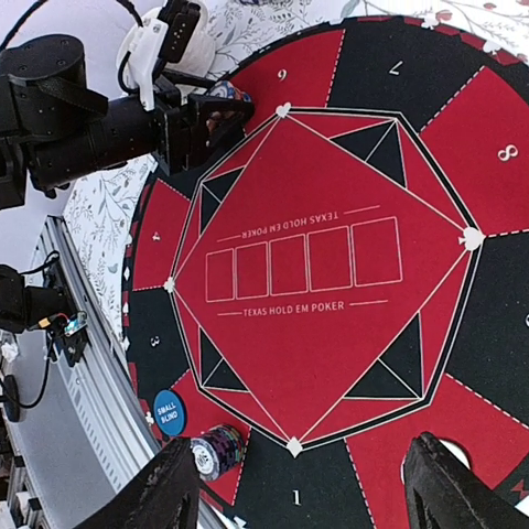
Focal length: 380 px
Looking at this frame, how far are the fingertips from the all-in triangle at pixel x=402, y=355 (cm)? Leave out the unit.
16.2
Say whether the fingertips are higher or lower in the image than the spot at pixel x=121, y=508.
higher
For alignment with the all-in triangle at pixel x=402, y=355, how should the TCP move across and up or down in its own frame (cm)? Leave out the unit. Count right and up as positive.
7.0, -7.0
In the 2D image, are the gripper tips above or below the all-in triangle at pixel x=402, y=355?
below
